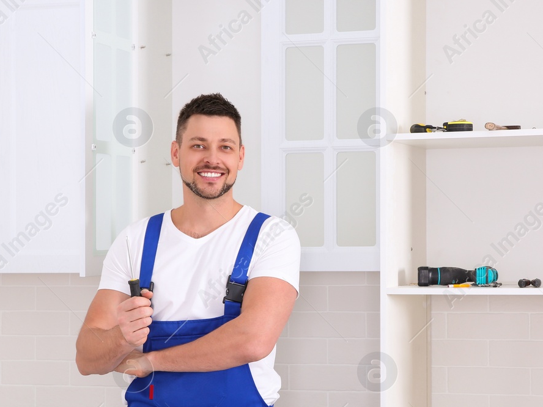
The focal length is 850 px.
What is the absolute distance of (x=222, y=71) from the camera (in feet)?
11.3

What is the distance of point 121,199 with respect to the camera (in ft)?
10.1

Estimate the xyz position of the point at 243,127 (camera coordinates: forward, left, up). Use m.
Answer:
(3.36, 0.11, 0.30)

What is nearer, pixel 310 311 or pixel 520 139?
pixel 520 139

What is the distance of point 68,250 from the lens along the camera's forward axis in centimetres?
311

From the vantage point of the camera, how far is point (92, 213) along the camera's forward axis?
9.66 feet

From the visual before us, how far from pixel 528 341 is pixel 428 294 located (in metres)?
0.48

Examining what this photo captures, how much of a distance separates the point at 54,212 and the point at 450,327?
1.53m

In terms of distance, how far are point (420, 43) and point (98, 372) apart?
1.67 metres

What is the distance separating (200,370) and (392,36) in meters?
1.22

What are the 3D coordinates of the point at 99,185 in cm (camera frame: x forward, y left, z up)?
(298, 60, 6)

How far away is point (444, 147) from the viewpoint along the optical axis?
3.17m

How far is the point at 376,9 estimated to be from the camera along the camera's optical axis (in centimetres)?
300

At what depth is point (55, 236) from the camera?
3.12 meters

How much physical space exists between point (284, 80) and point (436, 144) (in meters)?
0.58

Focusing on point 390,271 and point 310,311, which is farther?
point 310,311

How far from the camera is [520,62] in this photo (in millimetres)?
3164

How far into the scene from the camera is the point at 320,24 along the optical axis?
3031 mm

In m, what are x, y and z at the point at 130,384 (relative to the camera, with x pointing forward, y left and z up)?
(2.55, 0.43, -0.55)

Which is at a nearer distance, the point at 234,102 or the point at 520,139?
the point at 520,139

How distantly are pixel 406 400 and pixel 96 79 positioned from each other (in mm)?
1528
